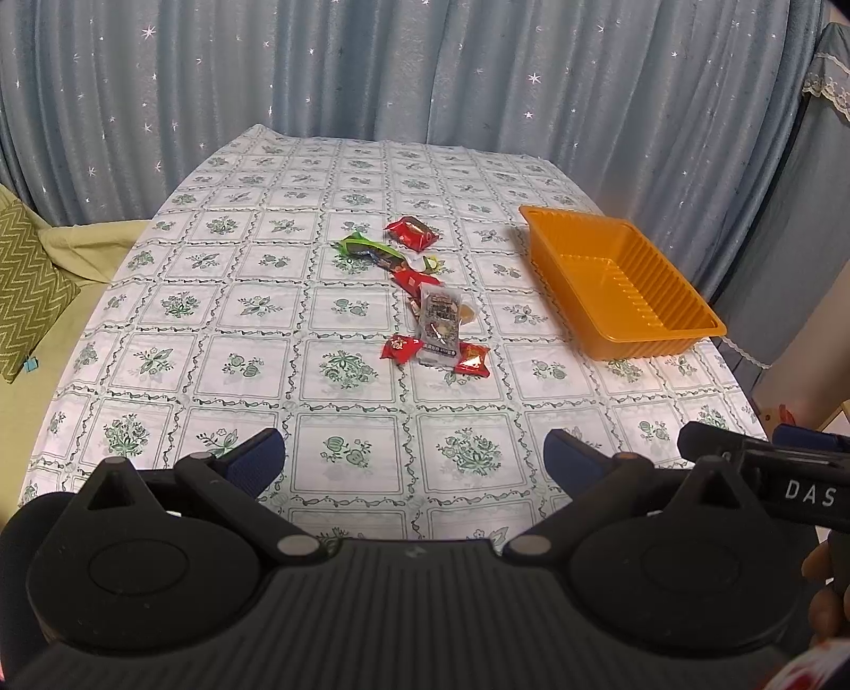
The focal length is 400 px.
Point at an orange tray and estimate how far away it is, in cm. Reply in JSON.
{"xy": [627, 303], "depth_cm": 50.9}
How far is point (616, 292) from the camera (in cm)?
52.5
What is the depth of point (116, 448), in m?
0.263
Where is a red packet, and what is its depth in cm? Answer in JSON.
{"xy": [408, 229], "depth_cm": 52.1}
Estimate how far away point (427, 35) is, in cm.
70.7
